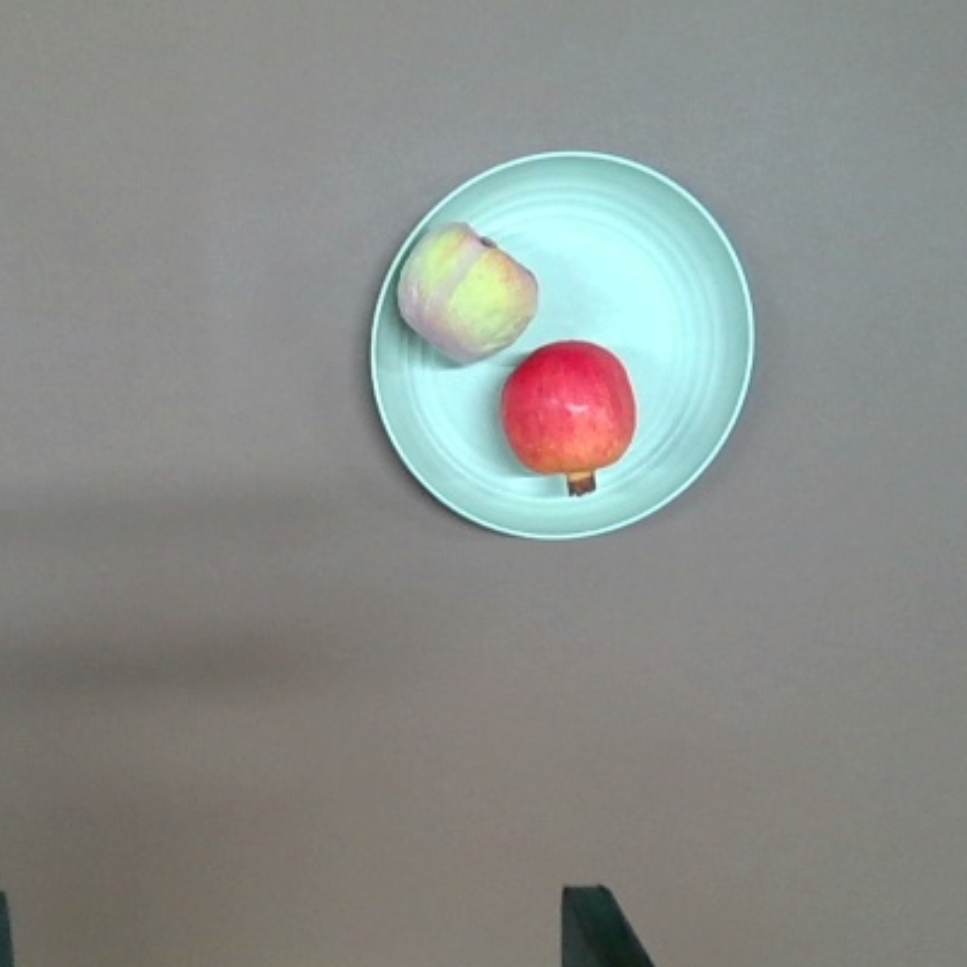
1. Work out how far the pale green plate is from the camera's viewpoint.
543 mm from the camera.
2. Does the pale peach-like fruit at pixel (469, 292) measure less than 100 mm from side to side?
Yes
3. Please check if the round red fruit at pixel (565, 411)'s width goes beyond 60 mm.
Yes
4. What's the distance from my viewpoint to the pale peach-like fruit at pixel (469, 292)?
It's about 508 mm away.
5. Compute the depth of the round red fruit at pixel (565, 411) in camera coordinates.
Depth: 512 mm.
